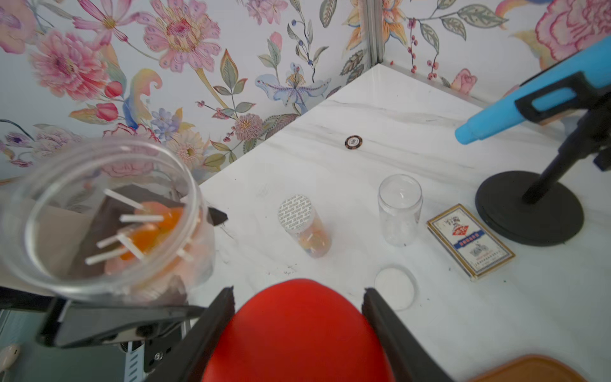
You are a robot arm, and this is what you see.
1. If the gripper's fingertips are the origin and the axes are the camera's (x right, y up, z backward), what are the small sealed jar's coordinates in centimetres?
(0.9, -0.9, -20.7)
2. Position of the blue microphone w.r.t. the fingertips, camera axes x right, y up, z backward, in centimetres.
(22.3, 11.5, -14.0)
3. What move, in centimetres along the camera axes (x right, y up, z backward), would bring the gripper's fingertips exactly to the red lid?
(-0.1, 0.2, 1.9)
